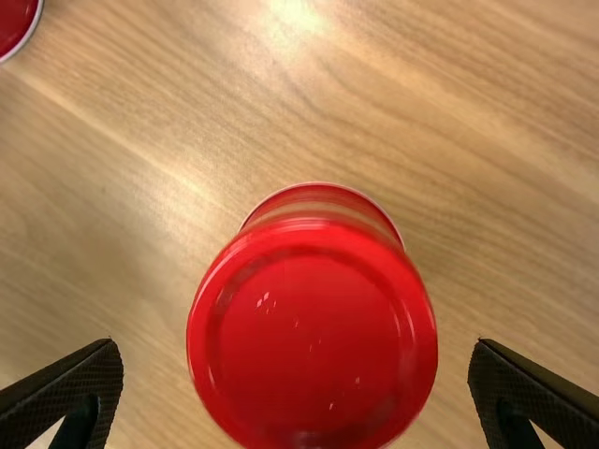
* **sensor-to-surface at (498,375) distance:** 8.1 cm
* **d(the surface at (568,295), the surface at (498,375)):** 14.7 cm
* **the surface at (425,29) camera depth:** 18.9 cm
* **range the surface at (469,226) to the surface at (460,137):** 4.8 cm
